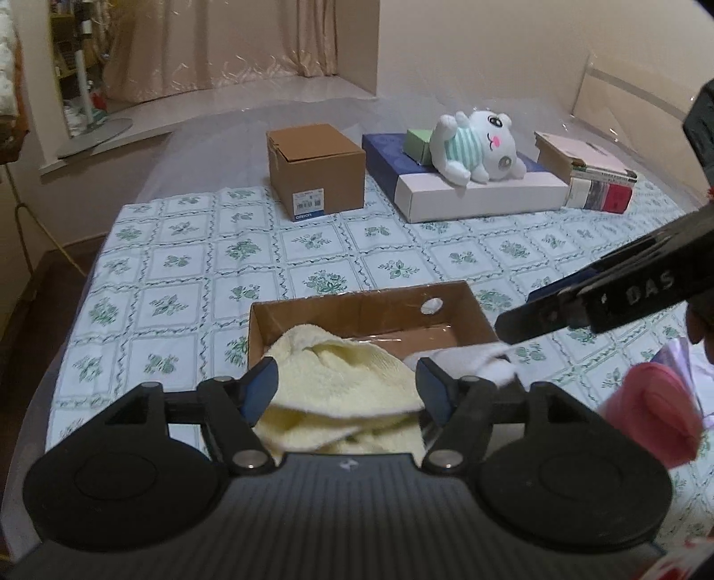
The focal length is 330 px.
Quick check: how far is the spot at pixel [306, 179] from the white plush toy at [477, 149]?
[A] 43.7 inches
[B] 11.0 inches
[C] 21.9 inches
B
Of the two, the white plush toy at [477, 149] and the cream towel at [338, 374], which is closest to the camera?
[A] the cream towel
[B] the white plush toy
A
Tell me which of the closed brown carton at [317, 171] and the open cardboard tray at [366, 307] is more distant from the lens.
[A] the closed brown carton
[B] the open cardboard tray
A
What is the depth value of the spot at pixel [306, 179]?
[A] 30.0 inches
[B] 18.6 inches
B
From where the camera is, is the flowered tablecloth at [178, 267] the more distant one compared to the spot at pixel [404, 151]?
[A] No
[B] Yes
A
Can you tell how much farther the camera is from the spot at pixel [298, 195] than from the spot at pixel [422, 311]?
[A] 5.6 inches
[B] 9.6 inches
A
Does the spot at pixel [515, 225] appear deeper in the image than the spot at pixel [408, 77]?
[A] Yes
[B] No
B
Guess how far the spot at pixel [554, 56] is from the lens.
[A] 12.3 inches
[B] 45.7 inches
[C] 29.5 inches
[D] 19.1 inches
B
